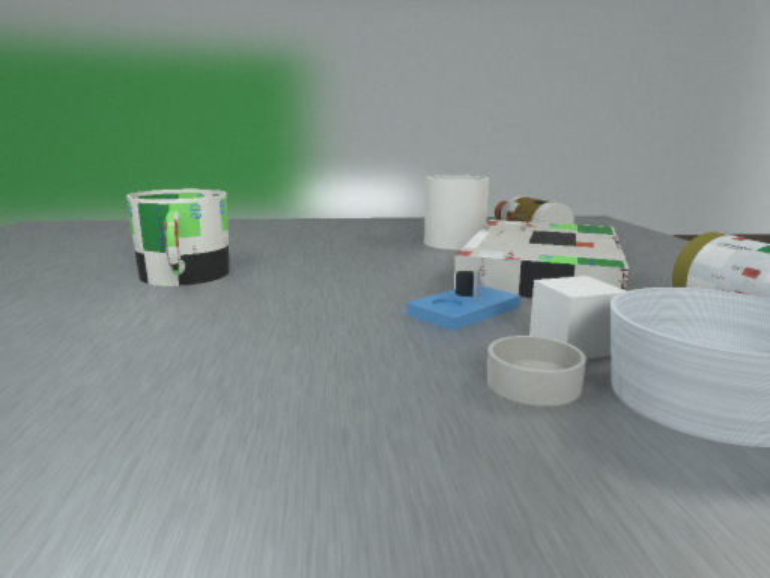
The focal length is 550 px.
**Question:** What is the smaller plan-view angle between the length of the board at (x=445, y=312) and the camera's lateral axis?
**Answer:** 43 deg

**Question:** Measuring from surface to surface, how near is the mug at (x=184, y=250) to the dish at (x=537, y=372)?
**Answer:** 27.3 centimeters

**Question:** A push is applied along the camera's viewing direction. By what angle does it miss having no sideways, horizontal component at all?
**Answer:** 74 deg

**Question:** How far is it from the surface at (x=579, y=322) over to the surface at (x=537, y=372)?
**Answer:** 7.1 centimeters

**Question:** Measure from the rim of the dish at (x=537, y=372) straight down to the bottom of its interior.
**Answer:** 1.4 centimeters

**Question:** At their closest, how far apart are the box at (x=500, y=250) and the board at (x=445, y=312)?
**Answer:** 0.4 centimeters

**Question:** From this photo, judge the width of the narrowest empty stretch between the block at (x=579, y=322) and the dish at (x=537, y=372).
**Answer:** 1.6 centimeters

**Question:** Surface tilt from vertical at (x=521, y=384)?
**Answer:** 1 deg

